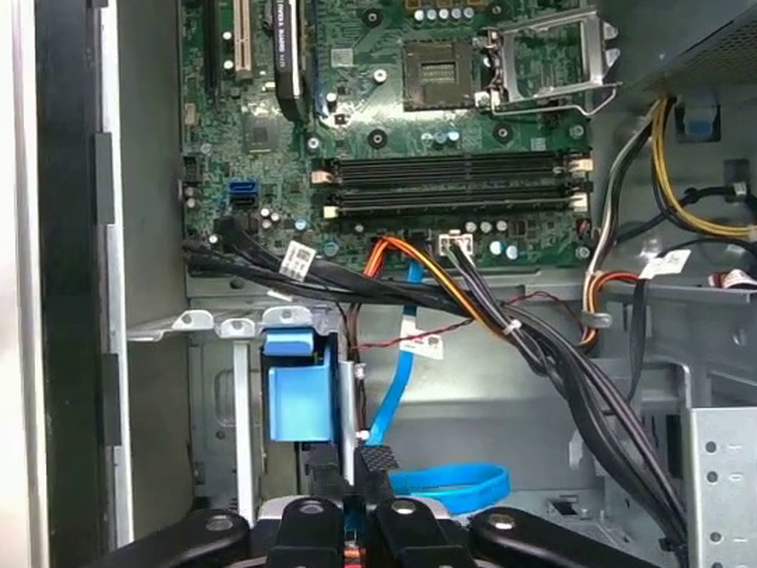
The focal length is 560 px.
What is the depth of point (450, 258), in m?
0.308
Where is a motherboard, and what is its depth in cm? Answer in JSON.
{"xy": [345, 118], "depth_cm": 33.7}
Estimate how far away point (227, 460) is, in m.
0.353
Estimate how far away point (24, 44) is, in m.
0.371
